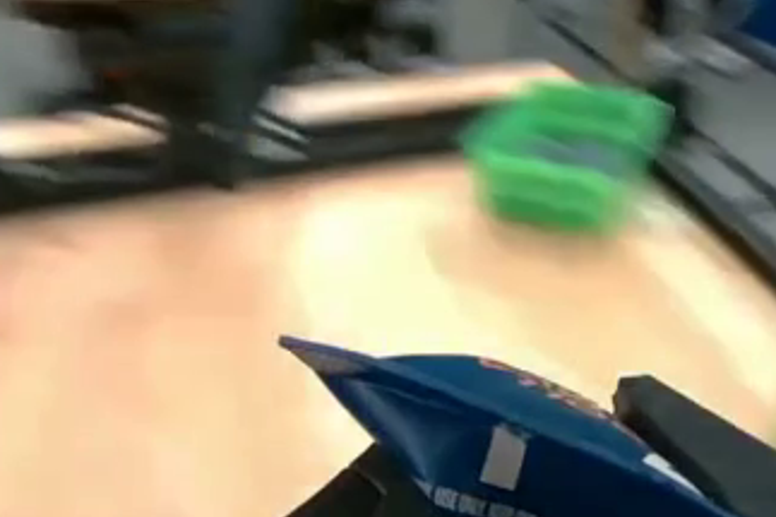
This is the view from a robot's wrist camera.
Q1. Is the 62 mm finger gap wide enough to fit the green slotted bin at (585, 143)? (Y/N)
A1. N

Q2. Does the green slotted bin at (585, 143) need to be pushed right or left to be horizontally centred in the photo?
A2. left

